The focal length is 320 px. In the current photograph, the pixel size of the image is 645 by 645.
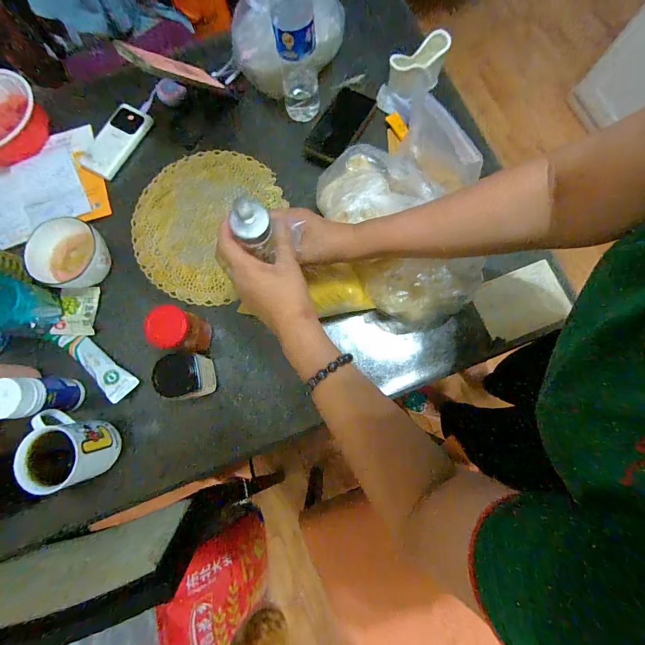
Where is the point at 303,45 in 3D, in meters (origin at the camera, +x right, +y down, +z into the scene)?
(-0.028, -0.414, 0.480)

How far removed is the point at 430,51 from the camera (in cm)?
58.6

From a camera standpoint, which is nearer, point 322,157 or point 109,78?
point 322,157

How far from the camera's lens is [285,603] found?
1081mm

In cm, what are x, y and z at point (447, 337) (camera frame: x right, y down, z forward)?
(20.7, 2.5, 53.0)

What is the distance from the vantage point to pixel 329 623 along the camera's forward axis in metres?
1.083

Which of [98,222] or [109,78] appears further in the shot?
[109,78]

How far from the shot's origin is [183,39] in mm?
1167

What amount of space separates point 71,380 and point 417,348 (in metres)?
0.554

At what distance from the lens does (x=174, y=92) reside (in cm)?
62.4

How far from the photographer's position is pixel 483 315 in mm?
540

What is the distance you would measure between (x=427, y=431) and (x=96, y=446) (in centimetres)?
74.9

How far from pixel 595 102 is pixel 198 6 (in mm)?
1557

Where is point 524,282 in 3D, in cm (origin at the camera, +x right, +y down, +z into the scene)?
(34.1, -6.8, 54.4)

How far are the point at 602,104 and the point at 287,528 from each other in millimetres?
1950

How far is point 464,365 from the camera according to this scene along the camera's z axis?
0.522 meters

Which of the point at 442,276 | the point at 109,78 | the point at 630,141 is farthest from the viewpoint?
the point at 109,78

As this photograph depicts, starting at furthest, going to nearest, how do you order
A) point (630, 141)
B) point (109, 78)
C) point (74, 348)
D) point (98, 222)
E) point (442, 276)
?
1. point (109, 78)
2. point (98, 222)
3. point (74, 348)
4. point (442, 276)
5. point (630, 141)

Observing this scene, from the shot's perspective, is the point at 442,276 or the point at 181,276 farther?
the point at 181,276

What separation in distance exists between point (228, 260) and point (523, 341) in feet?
1.560

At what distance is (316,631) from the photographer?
1.062m

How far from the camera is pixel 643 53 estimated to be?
1010 mm

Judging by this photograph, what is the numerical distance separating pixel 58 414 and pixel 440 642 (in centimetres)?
83.0
